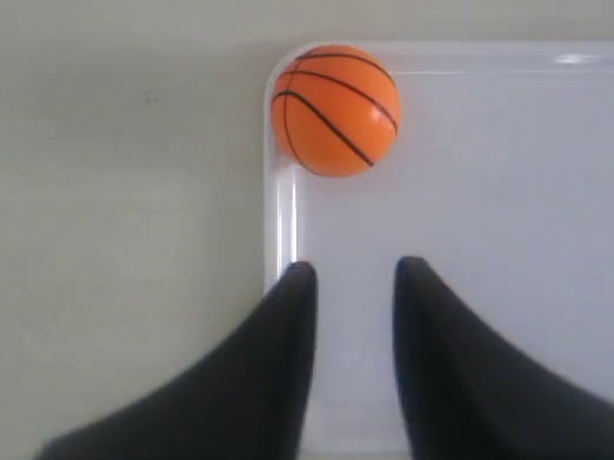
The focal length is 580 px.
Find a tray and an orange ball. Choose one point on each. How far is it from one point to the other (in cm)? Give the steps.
Tray: at (569, 212), depth ≈ 30.2 cm
Orange ball: at (335, 111), depth ≈ 24.0 cm
Difference across the image ≈ 12.8 cm
Depth difference = 30.2 - 24.0 = 6.2 cm
Distance = √(difference across the image² + depth difference²) = √(12.8² + 6.2²) = 14.2 cm
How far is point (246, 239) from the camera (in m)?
0.290
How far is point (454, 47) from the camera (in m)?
0.305
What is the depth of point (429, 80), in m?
0.304
